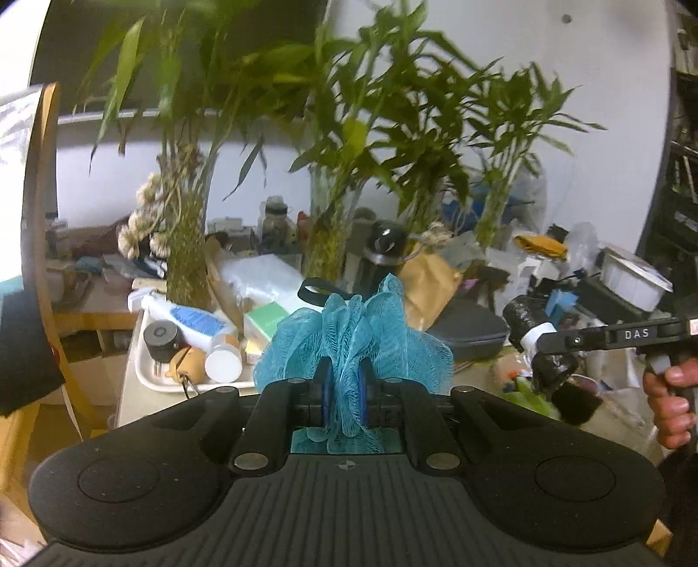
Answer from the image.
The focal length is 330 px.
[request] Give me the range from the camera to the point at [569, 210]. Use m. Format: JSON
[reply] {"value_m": 1.200}
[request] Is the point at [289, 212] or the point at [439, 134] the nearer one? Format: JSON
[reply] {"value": "point at [439, 134]"}
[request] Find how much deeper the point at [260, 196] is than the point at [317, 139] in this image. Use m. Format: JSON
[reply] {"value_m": 0.501}
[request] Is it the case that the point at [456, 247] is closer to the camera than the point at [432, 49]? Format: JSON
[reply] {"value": true}
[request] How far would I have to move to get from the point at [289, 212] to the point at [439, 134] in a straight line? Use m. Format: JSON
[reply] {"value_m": 0.589}
